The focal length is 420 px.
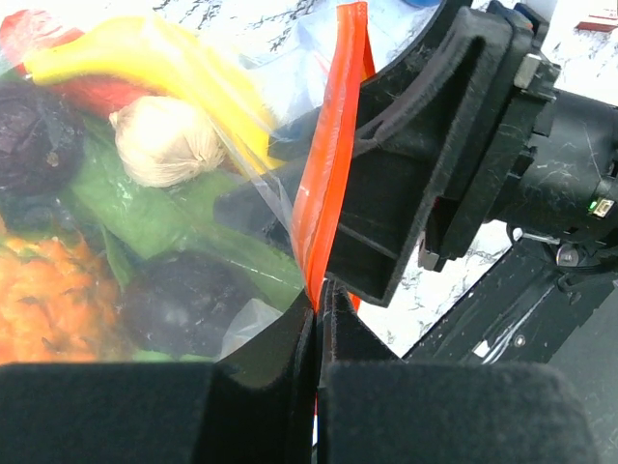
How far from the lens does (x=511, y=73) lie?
0.11 meters

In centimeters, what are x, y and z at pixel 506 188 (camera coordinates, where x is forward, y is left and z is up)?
(14.8, -7.3, 1.6)

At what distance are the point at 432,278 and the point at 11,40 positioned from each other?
1.091 feet

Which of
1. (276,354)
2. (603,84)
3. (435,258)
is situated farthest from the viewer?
(603,84)

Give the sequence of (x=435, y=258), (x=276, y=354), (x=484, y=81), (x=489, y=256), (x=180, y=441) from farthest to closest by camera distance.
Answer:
1. (x=489, y=256)
2. (x=435, y=258)
3. (x=484, y=81)
4. (x=276, y=354)
5. (x=180, y=441)

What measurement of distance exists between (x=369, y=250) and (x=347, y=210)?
18 millimetres

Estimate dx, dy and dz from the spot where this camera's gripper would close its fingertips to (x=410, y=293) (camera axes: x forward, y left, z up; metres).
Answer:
(0.203, -0.083, -0.032)

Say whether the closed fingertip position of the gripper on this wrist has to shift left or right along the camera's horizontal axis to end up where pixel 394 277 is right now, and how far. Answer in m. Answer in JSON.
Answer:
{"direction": "right", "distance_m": 0.026}

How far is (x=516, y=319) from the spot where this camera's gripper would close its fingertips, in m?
0.32

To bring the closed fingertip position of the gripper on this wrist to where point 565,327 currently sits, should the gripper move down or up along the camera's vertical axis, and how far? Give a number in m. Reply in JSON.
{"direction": "down", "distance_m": 0.078}

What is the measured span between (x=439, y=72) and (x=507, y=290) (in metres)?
0.33

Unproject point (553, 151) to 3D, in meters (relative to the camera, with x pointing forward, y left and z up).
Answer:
(0.141, -0.086, 0.029)

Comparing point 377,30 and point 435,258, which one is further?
point 377,30

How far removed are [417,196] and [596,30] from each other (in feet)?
1.38

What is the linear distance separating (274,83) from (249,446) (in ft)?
0.92

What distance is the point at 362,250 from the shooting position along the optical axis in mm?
159

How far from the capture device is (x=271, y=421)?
0.162 feet

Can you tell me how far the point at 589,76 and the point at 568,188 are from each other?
14.23 inches

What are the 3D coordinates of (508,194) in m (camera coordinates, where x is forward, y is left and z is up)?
(0.150, -0.074, 0.014)

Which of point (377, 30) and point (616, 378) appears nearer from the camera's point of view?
point (377, 30)

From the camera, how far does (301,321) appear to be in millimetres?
103

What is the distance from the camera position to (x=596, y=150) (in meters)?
0.14

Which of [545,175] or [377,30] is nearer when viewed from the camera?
[545,175]

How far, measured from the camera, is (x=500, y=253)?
0.38 m

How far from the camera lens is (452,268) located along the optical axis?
0.36 m

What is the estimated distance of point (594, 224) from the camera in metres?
0.15

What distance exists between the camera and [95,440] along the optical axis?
31mm
